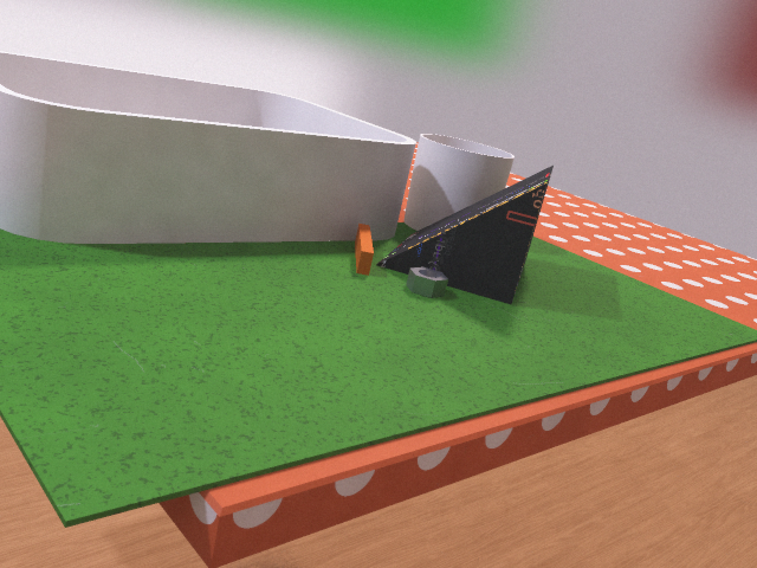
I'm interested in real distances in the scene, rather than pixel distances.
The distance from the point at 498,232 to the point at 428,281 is 6.7 cm.
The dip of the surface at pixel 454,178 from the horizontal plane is 88 deg.
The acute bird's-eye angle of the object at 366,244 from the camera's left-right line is 87 deg.
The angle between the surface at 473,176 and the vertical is 1 deg.
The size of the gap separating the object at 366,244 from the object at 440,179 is 10.1 cm.
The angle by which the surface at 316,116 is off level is 90 deg.
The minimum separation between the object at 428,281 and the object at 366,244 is 2.9 cm.
